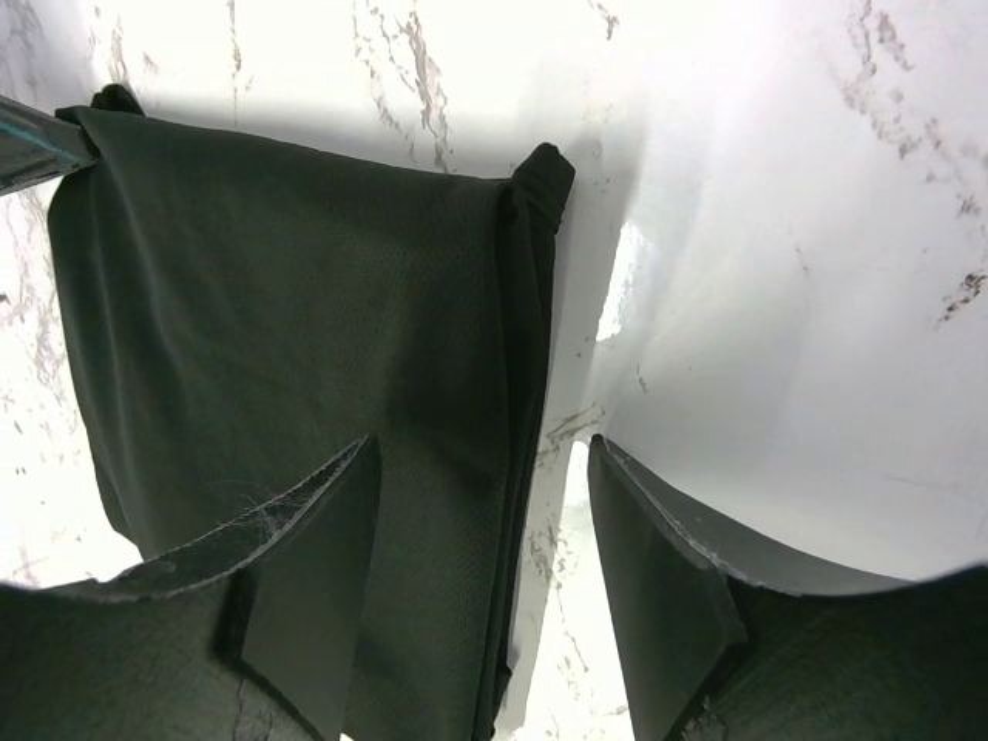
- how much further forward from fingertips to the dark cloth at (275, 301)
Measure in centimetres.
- 5.2 cm
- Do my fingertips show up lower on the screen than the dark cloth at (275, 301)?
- yes
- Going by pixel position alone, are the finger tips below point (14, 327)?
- yes
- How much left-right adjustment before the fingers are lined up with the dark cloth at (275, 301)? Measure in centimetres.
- left by 6.2 cm
